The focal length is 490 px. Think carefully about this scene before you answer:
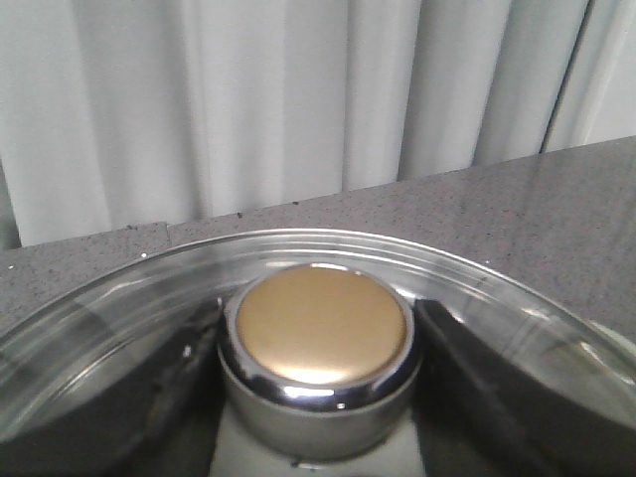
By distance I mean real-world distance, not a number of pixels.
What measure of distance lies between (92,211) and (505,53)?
0.492 meters

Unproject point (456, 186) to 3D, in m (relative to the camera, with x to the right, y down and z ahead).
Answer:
(0.172, -0.040, 0.612)

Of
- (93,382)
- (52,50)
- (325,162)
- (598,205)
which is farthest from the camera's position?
(598,205)

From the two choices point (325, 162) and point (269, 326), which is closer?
point (269, 326)

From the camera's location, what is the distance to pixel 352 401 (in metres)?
0.086

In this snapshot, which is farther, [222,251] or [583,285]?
[583,285]

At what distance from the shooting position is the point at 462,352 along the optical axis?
8.7 cm

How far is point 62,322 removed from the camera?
0.190 m

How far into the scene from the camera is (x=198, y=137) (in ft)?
1.600

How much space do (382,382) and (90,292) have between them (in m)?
0.151

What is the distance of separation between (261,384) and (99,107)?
15.36 inches

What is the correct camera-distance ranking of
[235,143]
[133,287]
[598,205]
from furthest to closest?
[598,205] → [235,143] → [133,287]

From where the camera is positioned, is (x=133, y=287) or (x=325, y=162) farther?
(x=325, y=162)

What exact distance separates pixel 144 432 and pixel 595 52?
2.332ft

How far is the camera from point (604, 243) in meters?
0.519

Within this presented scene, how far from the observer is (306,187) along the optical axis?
53.2 centimetres

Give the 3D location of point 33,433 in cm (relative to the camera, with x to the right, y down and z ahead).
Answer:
(-3.8, 2.9, 6.6)

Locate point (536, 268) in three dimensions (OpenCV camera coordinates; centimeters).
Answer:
(21.0, 4.8, 47.6)

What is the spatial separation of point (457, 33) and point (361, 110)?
0.451 feet

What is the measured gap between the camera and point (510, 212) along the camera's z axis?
56.5 centimetres

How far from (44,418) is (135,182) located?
0.323 metres

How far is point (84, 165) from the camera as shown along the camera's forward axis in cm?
43.7

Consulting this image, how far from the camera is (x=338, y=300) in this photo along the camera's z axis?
10.7cm
